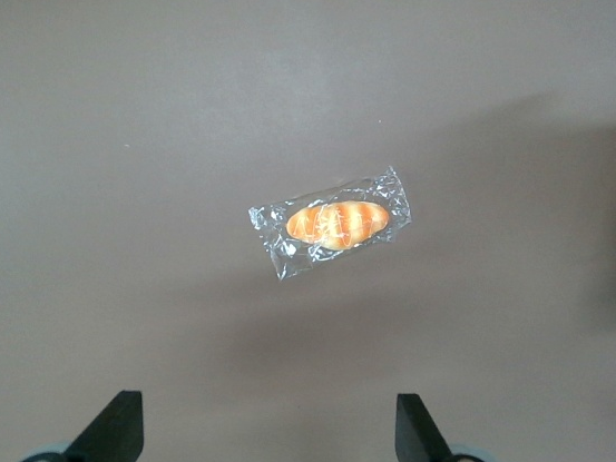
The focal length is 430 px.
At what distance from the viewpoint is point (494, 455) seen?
25.59 inches

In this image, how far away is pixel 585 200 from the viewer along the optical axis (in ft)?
1.96

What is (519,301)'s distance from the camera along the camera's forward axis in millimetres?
615

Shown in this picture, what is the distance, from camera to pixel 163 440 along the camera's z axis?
629 mm

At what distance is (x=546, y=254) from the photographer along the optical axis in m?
0.61

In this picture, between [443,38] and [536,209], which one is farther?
[536,209]

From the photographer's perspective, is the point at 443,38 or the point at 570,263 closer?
the point at 443,38

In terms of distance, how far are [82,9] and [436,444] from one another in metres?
0.63

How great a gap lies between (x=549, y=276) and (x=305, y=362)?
1.198 feet

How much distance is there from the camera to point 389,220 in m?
0.58

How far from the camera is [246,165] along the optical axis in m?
0.58

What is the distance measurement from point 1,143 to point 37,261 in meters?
0.16

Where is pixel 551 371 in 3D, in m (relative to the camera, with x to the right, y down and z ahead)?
(0.357, 0.206, 0.632)

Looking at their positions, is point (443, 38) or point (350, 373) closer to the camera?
point (443, 38)

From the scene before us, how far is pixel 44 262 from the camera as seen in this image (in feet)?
1.92

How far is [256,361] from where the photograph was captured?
615 millimetres

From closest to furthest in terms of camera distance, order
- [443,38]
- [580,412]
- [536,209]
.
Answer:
[443,38]
[536,209]
[580,412]

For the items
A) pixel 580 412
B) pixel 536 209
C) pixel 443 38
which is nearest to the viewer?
pixel 443 38

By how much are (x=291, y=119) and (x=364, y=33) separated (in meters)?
0.14

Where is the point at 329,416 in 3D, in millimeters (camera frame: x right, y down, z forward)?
(31, 275, 631)

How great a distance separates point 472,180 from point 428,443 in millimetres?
526

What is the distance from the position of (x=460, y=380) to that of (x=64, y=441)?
59.5cm

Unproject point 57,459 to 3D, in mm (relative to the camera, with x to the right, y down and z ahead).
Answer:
(-61, 56, 102)
